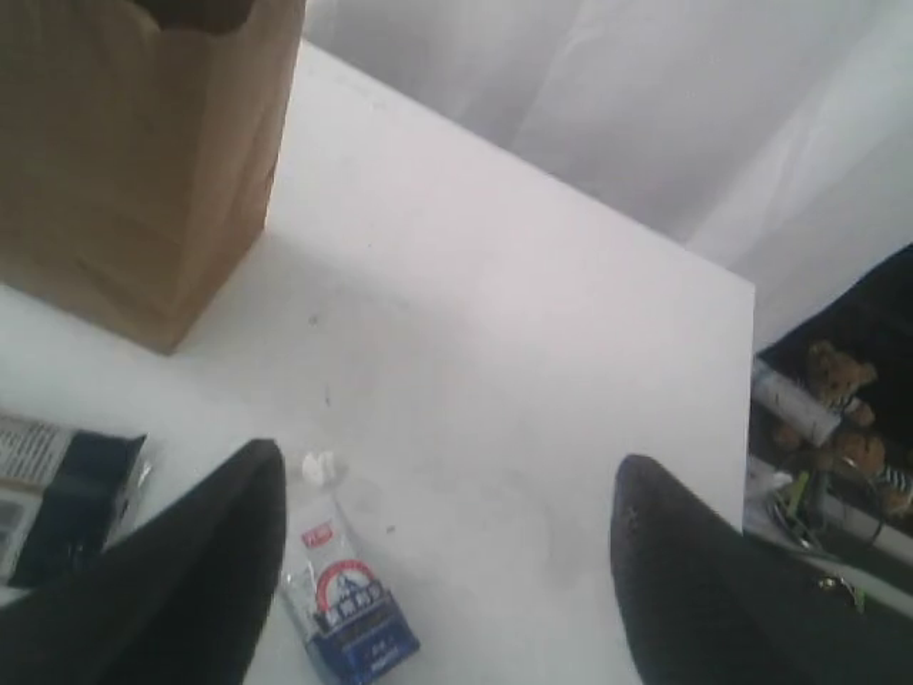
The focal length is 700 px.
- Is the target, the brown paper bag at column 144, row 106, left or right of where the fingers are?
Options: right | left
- left
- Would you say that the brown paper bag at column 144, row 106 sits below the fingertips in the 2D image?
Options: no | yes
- no
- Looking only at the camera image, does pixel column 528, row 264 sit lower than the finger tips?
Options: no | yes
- no
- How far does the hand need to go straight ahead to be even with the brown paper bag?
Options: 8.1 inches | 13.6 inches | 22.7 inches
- 8.1 inches
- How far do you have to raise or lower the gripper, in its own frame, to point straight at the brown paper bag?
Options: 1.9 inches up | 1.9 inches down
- 1.9 inches up
